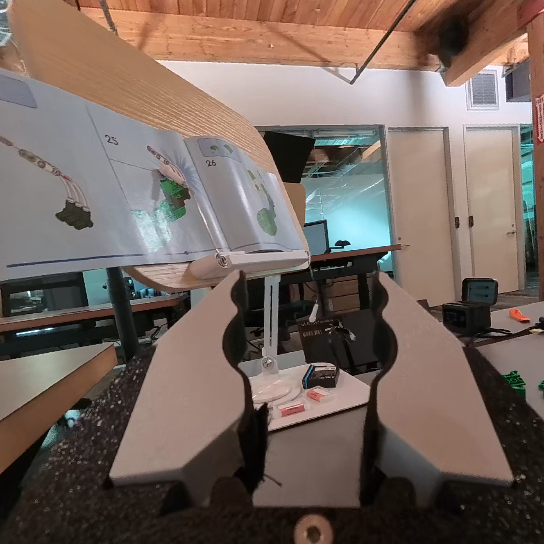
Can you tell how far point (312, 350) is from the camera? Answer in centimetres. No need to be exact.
Approximately 52 cm
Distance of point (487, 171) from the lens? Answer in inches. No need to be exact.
Approximately 179 in
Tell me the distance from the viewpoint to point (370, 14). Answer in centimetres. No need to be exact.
Approximately 388 cm
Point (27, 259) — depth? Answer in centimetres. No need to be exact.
Approximately 19 cm
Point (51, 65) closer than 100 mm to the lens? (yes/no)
No
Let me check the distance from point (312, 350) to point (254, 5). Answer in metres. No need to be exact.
Approximately 4.17 m
